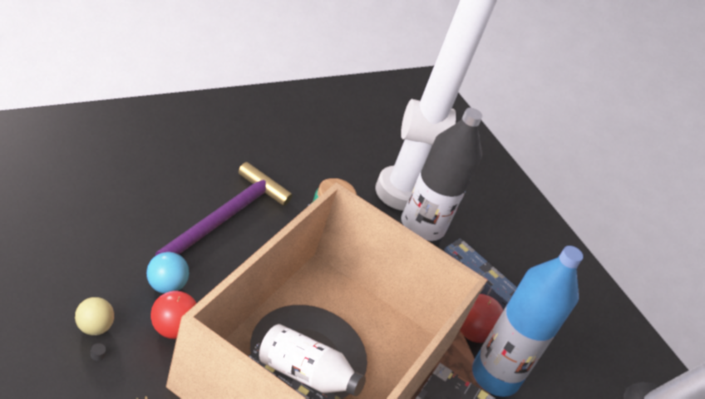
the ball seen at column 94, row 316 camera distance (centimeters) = 136
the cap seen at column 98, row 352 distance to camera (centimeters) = 136
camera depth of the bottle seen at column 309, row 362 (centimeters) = 124
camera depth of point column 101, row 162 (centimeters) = 166
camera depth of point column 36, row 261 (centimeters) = 147
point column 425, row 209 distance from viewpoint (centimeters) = 164
